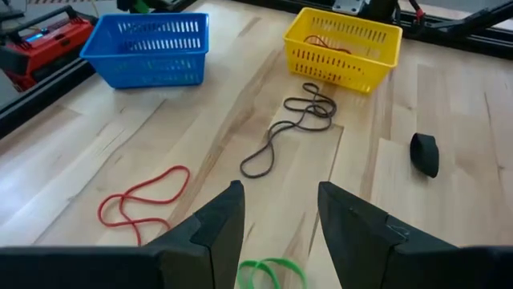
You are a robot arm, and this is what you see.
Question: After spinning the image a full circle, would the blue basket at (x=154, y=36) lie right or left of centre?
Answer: left

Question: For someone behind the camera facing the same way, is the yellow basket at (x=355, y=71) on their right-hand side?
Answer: yes

